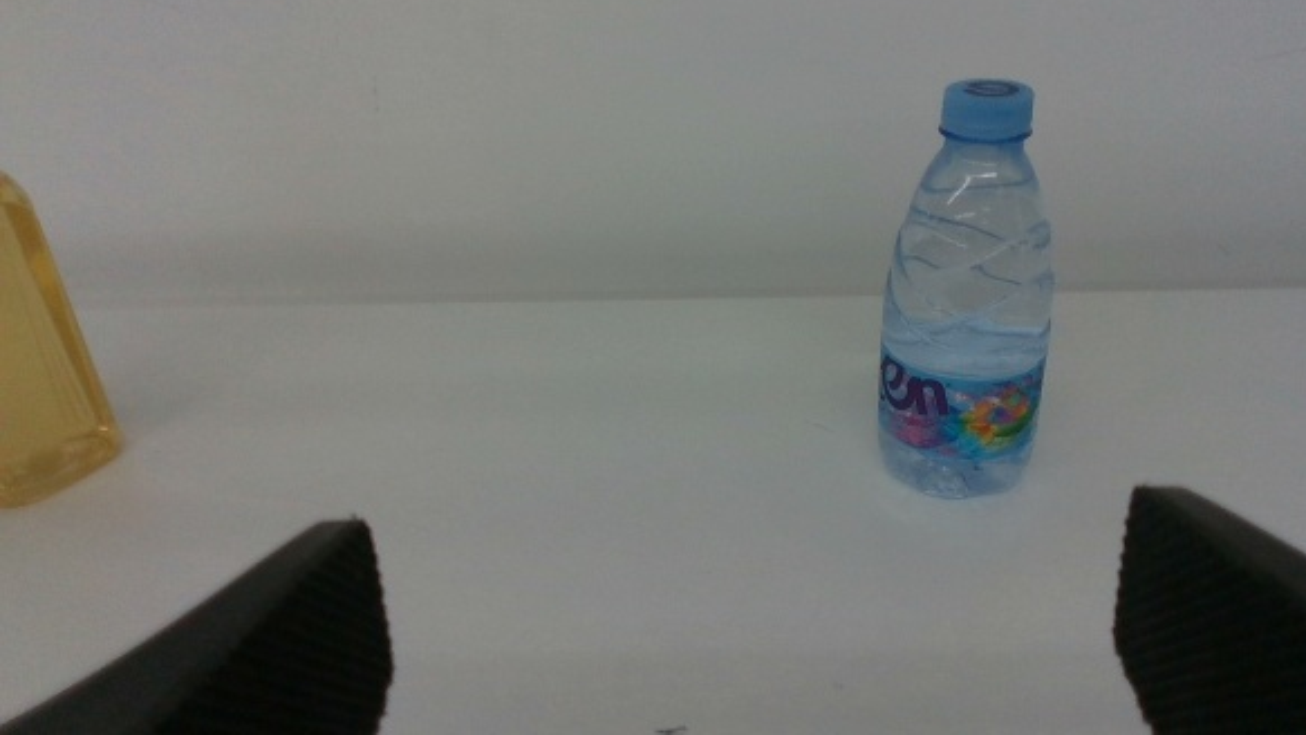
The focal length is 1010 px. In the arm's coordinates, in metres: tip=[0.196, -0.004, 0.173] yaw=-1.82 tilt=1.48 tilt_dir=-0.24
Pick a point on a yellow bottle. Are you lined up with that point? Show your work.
Yellow bottle: pixel (57, 420)
Going straight down, the gripper lands: below the picture
Gap right in the picture ≈ -0.303 m
Gap up in the picture ≈ 0.295 m
Picture right, in the arm's axes = (cos(yaw), sin(yaw)) = (cos(-1.82), sin(-1.82)) = (-0.247, -0.969)
Picture up, in the arm's axes = (-sin(yaw), cos(yaw)) = (0.969, -0.247)
Move = gap right × picture right + gap up × picture up = -0.303 × (-0.247, -0.969) + 0.295 × (0.969, -0.247) = (0.361, 0.221) m
New position = tip + move = (0.196, -0.004) + (0.361, 0.221) = (0.557, 0.217) m
Distance to move = √(0.361² + 0.221²) = 0.423 m
Lined up (within 0.02 m)? 0.423 ≥ 0.02, so no
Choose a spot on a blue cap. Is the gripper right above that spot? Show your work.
Blue cap: pixel (989, 106)
Going straight down, the gripper lands: below the picture
Gap right in the picture ≈ 0.087 m
Gap up in the picture ≈ 0.265 m
Picture right, in the arm's axes = (cos(yaw), sin(yaw)) = (cos(-1.82), sin(-1.82)) = (-0.247, -0.969)
Picture up, in the arm's axes = (-sin(yaw), cos(yaw)) = (0.969, -0.247)
Move = gap right × picture right + gap up × picture up = 0.087 × (-0.247, -0.969) + 0.265 × (0.969, -0.247) = (0.235, -0.150) m
New position = tip + move = (0.196, -0.004) + (0.235, -0.150) = (0.431, -0.154) m
Distance to move = √(0.235² + (-0.150)²) = 0.279 m
Lined up (within 0.02 m)? 0.279 ≥ 0.02, so no
